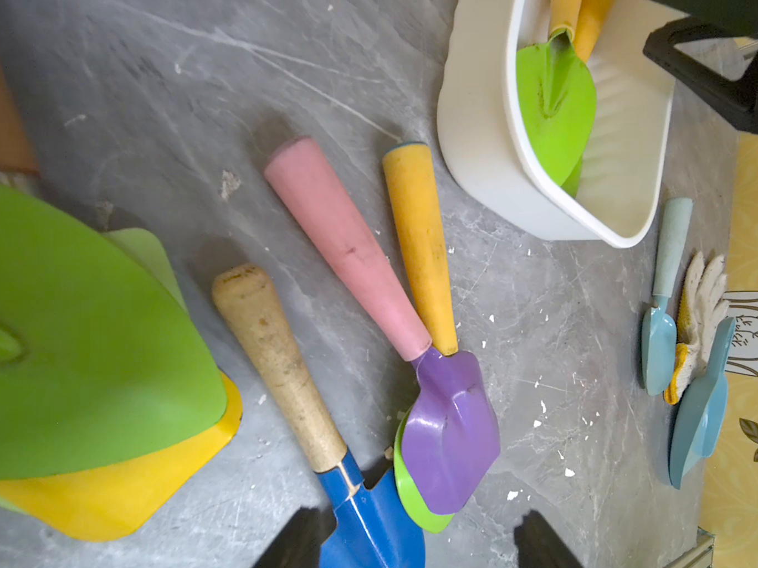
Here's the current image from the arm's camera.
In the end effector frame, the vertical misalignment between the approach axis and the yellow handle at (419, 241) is 3.8 centimetres up.
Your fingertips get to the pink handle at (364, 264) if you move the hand 1.9 centimetres left, 3.7 centimetres up and 9.0 centimetres forward.
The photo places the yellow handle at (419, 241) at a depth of 18.4 centimetres.
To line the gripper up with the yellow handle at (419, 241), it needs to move 0.5 centimetres right.
